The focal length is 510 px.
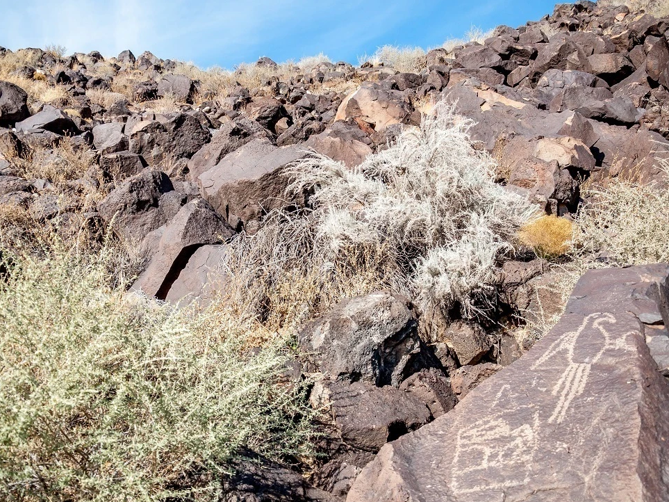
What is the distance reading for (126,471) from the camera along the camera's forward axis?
2.53 m

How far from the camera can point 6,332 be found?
3064 millimetres

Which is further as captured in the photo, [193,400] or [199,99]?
[199,99]

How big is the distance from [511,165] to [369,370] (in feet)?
16.1

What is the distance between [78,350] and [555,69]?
1315 centimetres

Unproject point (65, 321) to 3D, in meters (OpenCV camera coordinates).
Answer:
(-1.71, 0.45, 3.27)

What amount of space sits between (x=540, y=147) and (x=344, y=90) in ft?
30.3

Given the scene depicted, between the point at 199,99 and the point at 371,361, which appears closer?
the point at 371,361

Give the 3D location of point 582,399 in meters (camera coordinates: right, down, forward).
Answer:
(1.10, 0.66, 2.25)

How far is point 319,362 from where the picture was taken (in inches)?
162

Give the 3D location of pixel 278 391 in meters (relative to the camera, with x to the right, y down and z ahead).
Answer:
(-0.40, 1.00, 3.63)

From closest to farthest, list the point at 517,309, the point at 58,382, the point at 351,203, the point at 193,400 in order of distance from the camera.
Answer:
1. the point at 58,382
2. the point at 193,400
3. the point at 517,309
4. the point at 351,203

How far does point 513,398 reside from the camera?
8.13 feet

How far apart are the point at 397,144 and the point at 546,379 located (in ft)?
17.3

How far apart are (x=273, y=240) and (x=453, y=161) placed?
8.13ft

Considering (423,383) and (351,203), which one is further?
(351,203)

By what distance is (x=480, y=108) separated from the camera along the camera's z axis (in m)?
9.61

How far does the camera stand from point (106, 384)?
2.87m

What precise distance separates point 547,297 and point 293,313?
2.55 metres

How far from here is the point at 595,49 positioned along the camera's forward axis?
44.0ft

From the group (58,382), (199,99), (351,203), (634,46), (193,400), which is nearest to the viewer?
(58,382)

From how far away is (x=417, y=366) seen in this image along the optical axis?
4.33 meters

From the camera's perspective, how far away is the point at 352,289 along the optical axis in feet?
17.5
